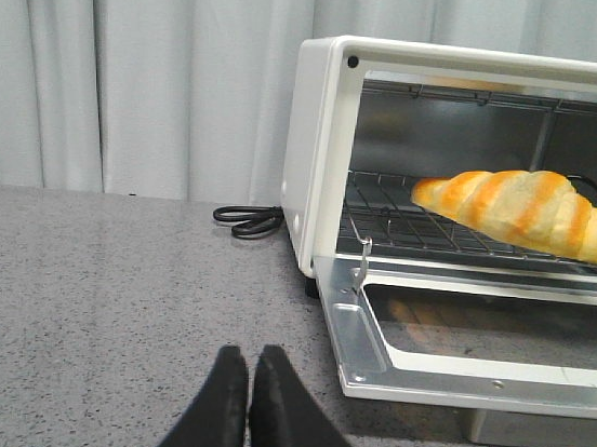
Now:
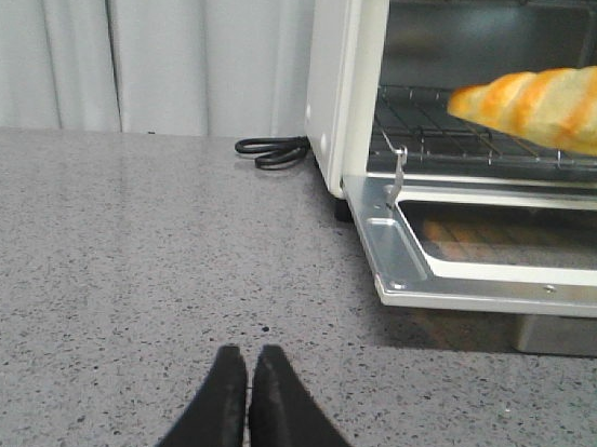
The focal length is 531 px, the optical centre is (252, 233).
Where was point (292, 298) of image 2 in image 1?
hidden
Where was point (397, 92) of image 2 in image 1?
[366, 176]
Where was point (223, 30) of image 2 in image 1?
[206, 103]
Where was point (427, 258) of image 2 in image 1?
[388, 348]
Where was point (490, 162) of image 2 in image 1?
[450, 250]
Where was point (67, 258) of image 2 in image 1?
[43, 331]
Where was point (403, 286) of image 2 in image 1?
[364, 378]
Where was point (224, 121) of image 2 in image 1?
[203, 186]
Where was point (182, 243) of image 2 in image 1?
[157, 317]
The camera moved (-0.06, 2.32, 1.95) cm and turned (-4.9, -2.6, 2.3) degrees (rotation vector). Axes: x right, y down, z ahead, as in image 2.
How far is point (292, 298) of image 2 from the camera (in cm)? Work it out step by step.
Same point in image 1: hidden, so can't triangulate
Depth by eye ≈ 31.3 cm
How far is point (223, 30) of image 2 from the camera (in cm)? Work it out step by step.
Same point in image 1: (206, 103)
Lens distortion: small
Corrected for the turn = (206, 103) rotated by (4.9, 2.6, -2.3) degrees = (223, 56)
Shift in y = 56 − 30 = 26 px
Pixels from centre = 56 − 233 = -177 px
Depth = (focal length × move down − pixels from centre × move ahead) / shift = (531 × 2.32 − (-177) × 1.95) / 26 = (1231.92 − (-345.15)) / 26 = 1577.07 / 26 = 60.7 cm
